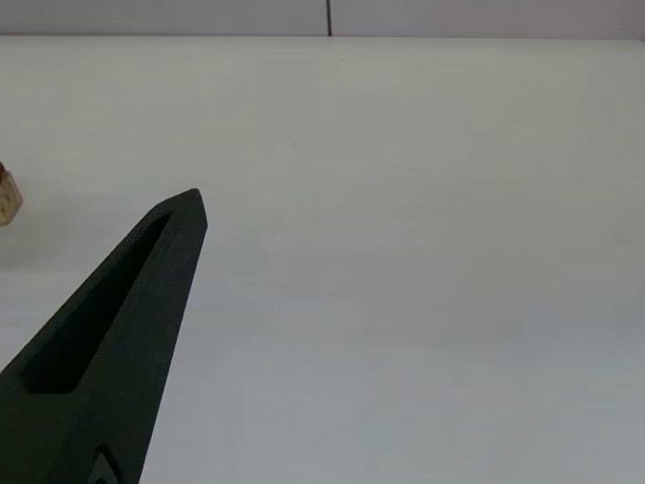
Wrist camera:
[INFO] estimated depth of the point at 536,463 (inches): 11
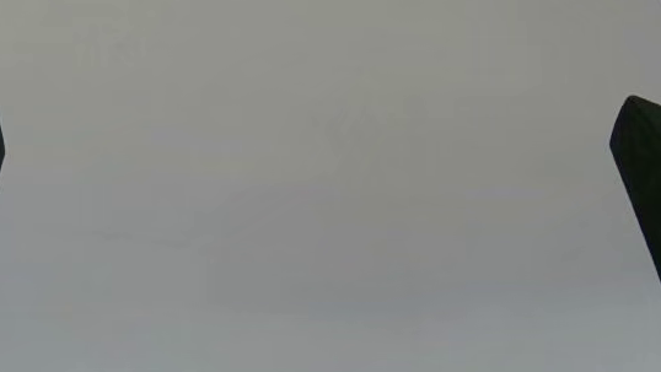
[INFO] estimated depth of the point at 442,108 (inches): 19
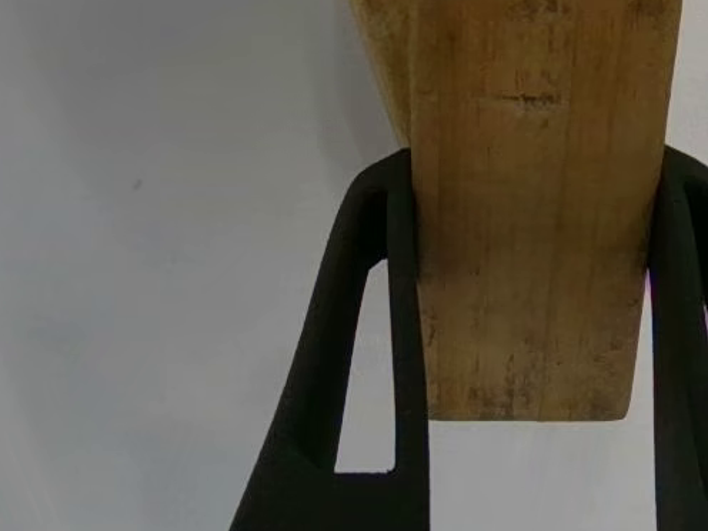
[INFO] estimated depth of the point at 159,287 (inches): 8
